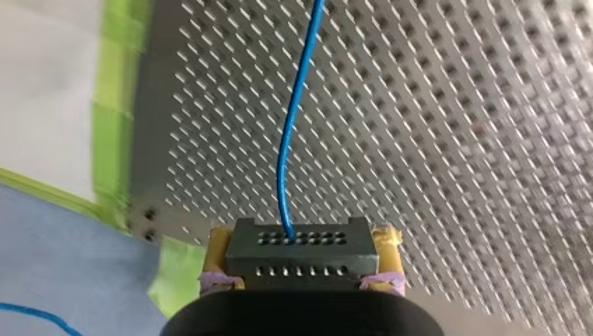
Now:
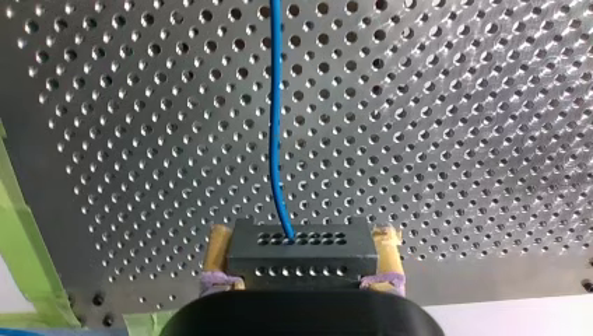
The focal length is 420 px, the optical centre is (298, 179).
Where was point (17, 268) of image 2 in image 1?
[98, 160]
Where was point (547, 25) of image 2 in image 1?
out of view
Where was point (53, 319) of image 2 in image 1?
[106, 216]
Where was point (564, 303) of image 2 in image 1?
out of view
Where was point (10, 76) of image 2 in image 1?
out of view
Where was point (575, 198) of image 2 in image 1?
out of view
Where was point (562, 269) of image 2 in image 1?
out of view
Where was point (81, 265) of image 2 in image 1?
[150, 180]
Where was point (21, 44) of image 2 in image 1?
out of view
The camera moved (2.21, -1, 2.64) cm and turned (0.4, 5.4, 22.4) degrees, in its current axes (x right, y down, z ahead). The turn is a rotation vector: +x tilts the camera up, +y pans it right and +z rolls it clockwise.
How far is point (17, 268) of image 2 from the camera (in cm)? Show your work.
In image 1: (98, 160)
Lens distortion: small
Without the rotation = (98, 160) rotated by (-0.4, -5.4, -22.4) degrees = (57, 252)
Disparity in x = 57 - 17 = 40 px
Pixels from centre = 57 - 298 = -241 px
Depth = (focal length * move right - pixels from centre * move ahead) / disparity = (420 * 2.21 - (-241) * 2.64) / 40 = (928.2 - (-636.24)) / 40 = 1564.44 / 40 = 39.1 cm
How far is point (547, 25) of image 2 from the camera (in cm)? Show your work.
In image 1: out of view, so can't triangulate
Depth: about 30.3 cm
